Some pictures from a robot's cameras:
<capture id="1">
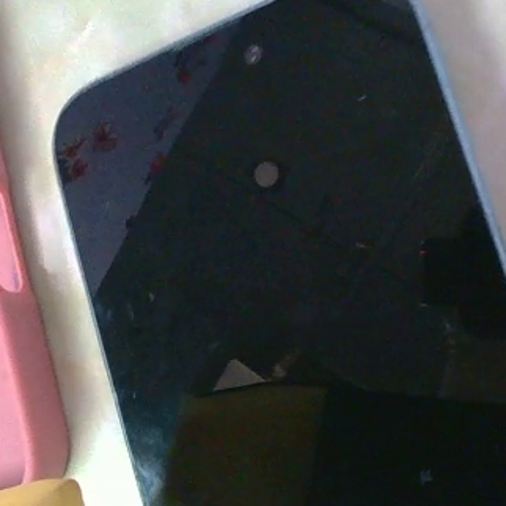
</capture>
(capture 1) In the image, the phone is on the right.
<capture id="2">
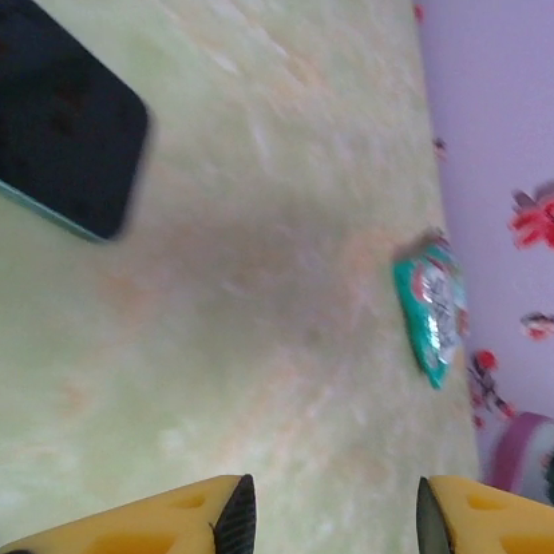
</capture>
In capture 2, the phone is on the left.
